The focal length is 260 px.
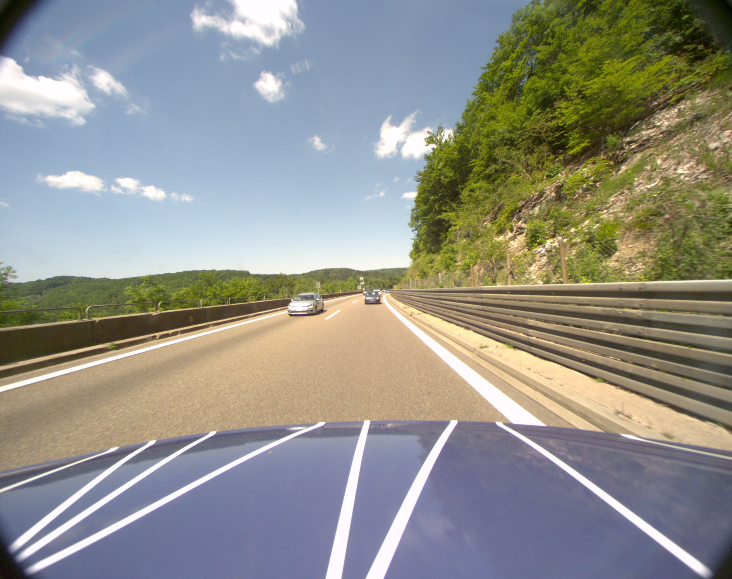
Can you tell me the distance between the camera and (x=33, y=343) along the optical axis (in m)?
6.00

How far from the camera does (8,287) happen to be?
8901 mm

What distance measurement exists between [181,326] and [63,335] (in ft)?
13.5

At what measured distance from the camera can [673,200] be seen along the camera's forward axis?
19.2 feet

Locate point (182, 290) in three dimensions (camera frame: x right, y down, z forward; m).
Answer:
(-13.30, -0.14, 18.47)

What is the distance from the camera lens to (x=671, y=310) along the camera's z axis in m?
2.69

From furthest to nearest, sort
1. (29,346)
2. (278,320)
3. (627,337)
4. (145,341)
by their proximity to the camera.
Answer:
(278,320), (145,341), (29,346), (627,337)

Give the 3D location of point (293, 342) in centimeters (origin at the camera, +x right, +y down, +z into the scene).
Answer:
(-242, 164, 839)

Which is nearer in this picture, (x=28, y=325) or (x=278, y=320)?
(x=28, y=325)

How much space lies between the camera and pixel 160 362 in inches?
254

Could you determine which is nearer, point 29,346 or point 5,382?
point 5,382

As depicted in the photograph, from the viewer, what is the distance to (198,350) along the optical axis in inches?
304

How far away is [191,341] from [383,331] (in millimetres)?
6924

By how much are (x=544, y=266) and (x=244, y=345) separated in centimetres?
1043

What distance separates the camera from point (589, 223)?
292 inches

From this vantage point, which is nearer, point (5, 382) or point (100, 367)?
point (5, 382)

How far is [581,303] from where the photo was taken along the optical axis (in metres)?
3.83

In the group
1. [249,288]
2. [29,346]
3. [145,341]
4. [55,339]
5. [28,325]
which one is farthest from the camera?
[249,288]

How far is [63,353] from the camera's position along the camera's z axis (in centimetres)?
659

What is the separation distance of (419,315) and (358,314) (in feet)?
14.5

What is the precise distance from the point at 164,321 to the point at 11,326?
16.4ft

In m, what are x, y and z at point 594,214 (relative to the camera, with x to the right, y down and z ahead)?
(7.81, -2.68, 8.83)

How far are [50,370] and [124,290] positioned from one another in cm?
1214
